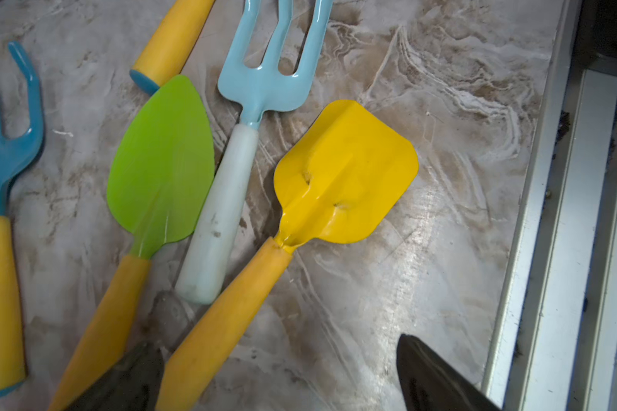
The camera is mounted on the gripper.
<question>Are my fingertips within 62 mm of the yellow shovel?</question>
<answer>no</answer>
